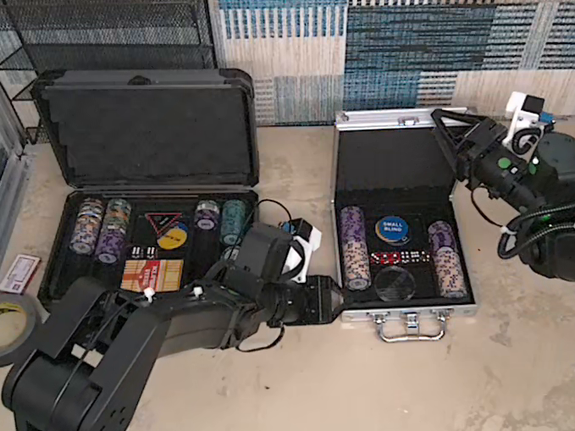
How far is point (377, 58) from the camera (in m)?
1.159
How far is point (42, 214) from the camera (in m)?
1.115
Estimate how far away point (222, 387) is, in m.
0.916
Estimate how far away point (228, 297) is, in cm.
73.0
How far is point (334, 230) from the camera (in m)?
1.039
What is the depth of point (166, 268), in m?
1.004
